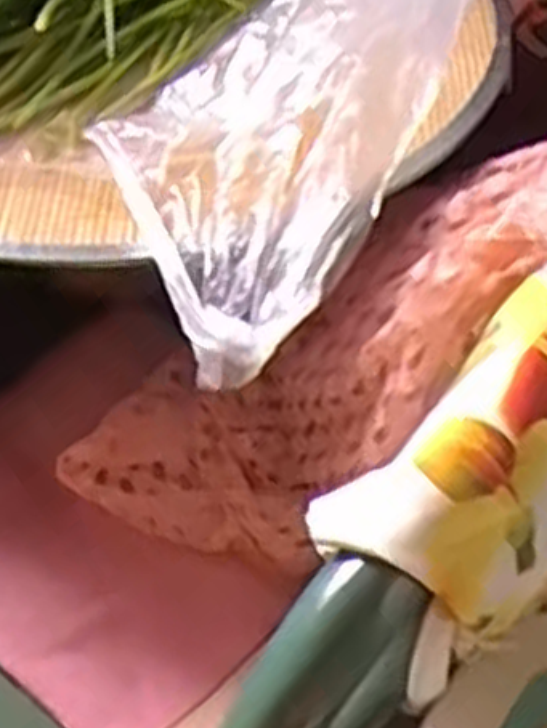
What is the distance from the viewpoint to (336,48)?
42.7 cm

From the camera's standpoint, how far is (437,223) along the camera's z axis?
1.516 feet

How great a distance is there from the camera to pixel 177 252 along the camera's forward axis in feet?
1.41

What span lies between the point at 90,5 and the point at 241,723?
1.042 feet

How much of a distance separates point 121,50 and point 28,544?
22.1 cm

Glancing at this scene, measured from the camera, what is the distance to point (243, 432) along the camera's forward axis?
506 millimetres

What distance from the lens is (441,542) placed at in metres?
0.33

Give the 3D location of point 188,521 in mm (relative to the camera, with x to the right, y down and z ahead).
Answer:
(-36, 67, 501)

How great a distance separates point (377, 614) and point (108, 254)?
177 mm

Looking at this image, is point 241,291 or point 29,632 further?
point 29,632

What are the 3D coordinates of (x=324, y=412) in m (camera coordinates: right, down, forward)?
(0.020, 0.019, 0.472)

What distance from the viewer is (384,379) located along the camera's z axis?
44.0 cm

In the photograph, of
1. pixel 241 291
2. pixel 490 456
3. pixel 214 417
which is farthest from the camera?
pixel 214 417

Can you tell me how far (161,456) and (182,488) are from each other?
0.02 meters

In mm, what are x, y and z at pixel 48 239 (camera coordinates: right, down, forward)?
(-85, -47, 442)

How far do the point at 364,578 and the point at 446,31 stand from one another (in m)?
0.21

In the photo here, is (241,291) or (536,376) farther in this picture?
(241,291)

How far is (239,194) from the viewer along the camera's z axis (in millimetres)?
428

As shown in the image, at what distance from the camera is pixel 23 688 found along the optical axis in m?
0.48

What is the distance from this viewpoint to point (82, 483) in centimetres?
50.7

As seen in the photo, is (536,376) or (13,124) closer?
(536,376)

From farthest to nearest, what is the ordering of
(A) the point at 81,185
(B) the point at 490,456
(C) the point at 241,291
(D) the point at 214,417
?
1. (D) the point at 214,417
2. (A) the point at 81,185
3. (C) the point at 241,291
4. (B) the point at 490,456
